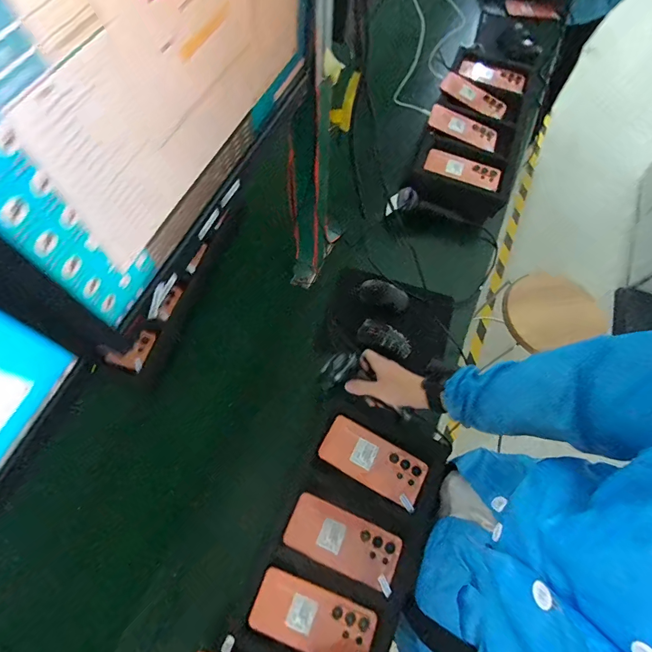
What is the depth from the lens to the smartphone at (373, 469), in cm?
62.1
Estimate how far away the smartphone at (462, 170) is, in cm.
88.0
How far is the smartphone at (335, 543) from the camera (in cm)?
57.6
